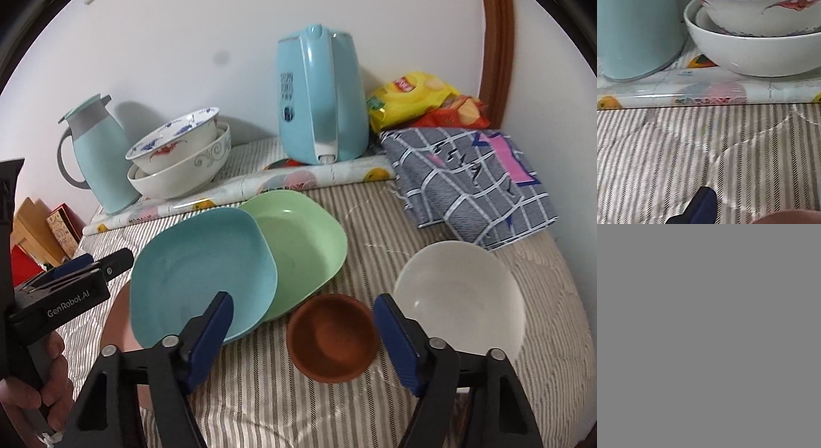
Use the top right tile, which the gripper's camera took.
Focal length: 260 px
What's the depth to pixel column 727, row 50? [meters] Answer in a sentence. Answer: In this image, the depth of pixel column 727, row 50 is roughly 0.232 m.
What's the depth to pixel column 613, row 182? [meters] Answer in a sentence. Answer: In this image, the depth of pixel column 613, row 182 is roughly 0.244 m.
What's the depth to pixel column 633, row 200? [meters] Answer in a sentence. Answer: In this image, the depth of pixel column 633, row 200 is roughly 0.227 m.
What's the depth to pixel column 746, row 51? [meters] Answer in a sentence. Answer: In this image, the depth of pixel column 746, row 51 is roughly 0.221 m.
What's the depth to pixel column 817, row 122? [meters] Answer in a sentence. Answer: In this image, the depth of pixel column 817, row 122 is roughly 0.237 m.
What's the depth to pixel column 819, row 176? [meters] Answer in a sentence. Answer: In this image, the depth of pixel column 819, row 176 is roughly 0.201 m.
